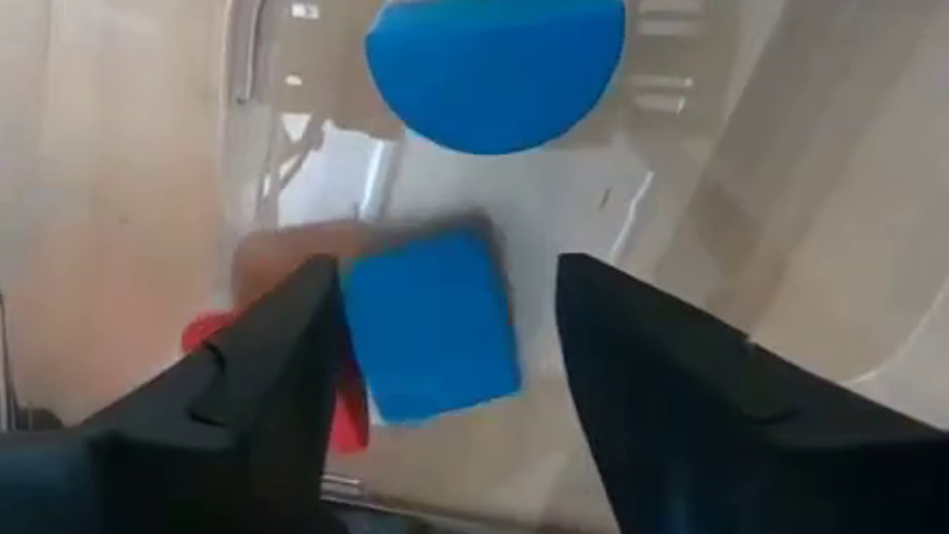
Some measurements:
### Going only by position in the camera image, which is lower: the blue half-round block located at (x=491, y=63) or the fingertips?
In the camera image, the fingertips appear lower than the blue half-round block located at (x=491, y=63).

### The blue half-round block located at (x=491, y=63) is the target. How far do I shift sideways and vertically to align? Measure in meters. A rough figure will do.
0.01 m to the right and 0.03 m up in the tool frame.

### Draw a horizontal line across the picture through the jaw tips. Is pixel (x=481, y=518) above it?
No.

